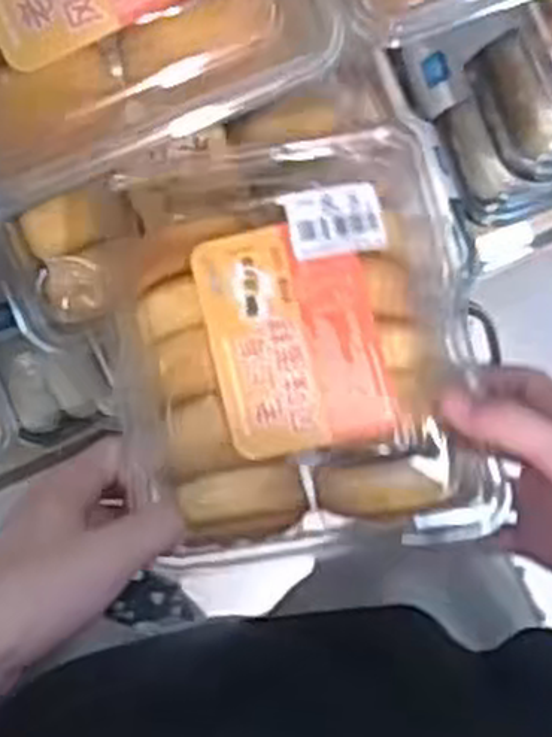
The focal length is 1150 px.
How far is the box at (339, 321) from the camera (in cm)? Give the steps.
Edge pixels: (314, 138), (314, 550)
Real size ≈ 18.4 cm
Size in pixels = 550 - 138 = 412 px
Depth = focal length · real size / size in pixels = 1150 · 18.4 / 412 = 51.4 cm
